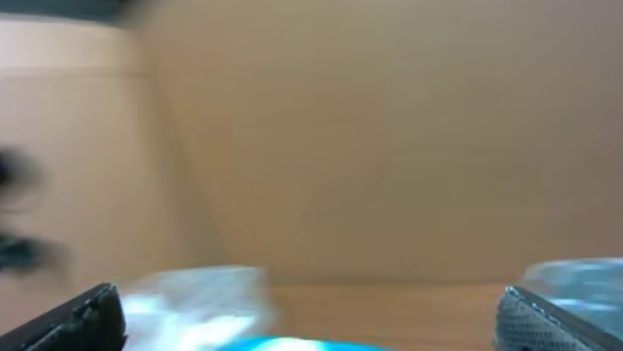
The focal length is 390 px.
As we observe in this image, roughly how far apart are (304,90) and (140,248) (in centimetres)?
60.8

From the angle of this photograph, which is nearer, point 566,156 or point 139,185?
point 566,156

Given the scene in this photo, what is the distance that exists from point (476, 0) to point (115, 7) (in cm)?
92.0

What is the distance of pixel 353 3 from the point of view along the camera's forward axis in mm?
640

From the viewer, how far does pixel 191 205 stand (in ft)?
3.502

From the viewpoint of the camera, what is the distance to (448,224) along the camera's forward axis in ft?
2.145

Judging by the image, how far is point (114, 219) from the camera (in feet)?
3.153

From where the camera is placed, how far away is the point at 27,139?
2.746 feet

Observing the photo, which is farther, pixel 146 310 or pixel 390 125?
pixel 146 310

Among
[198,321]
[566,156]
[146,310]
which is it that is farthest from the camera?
[146,310]

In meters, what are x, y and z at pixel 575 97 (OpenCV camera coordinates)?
(0.343, -0.101, 0.504)

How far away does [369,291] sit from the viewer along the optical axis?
2.520 ft

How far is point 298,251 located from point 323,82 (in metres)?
0.376

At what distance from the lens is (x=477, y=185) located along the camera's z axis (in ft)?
1.997

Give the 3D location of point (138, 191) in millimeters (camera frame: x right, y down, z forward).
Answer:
(-449, 42, 1015)

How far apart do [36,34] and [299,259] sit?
784mm

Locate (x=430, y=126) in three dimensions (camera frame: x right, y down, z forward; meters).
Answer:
(0.189, -0.078, 0.626)

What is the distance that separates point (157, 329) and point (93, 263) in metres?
0.243

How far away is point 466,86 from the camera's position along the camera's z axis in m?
0.578

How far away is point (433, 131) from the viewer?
2.048 ft

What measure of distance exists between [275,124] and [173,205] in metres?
0.451

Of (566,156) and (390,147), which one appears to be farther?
(390,147)

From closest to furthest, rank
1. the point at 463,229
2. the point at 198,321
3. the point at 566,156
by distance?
1. the point at 566,156
2. the point at 463,229
3. the point at 198,321
